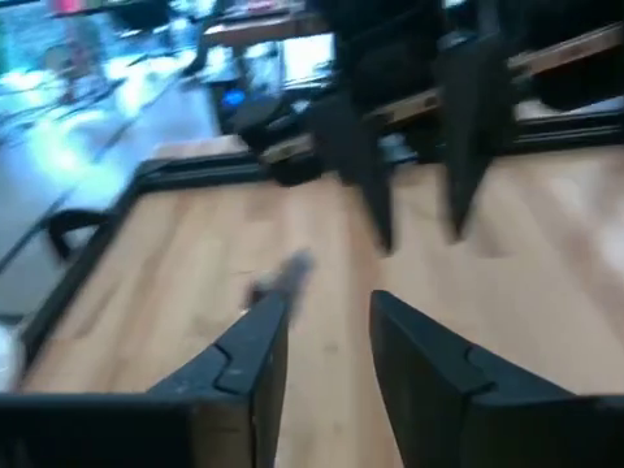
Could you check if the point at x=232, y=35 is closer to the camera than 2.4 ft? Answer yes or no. No.
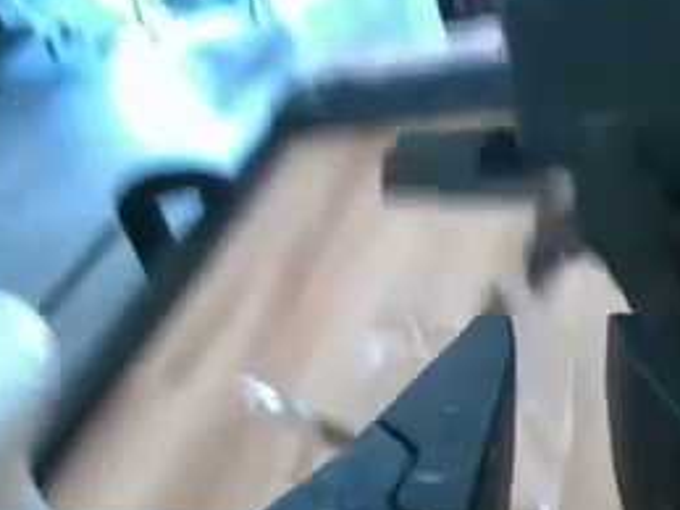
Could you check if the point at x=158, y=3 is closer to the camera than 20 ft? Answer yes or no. Yes.
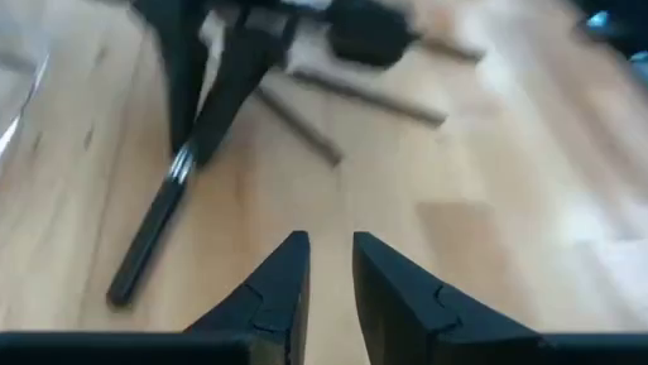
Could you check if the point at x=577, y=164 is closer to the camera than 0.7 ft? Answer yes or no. No.
